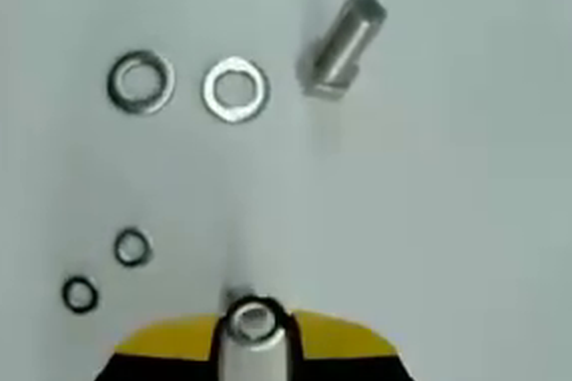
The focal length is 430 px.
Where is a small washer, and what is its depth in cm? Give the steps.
Pixel: (233, 65)
Endpoints: (212, 68), (258, 113)
Size in the image = √((258 − 212)² + (113 − 68)²) = 64 px
True size ≈ 3.4 cm
Depth = focal length × true size ÷ size in the image = 430 × 3.4 ÷ 64 = 22.8 cm
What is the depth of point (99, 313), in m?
0.179
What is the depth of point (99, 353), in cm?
17.3
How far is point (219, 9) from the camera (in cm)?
23.8
